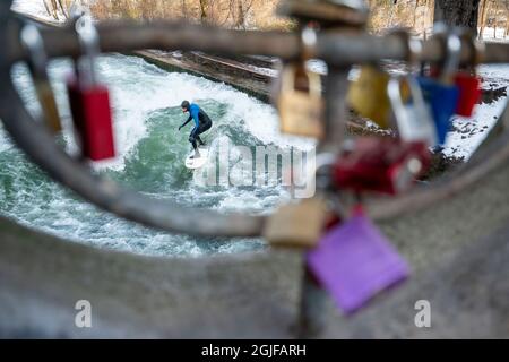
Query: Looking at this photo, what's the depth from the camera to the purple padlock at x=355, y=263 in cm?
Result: 49.1
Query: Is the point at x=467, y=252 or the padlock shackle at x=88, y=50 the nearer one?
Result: padlock shackle at x=88, y=50
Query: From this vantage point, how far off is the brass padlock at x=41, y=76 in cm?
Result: 45.1
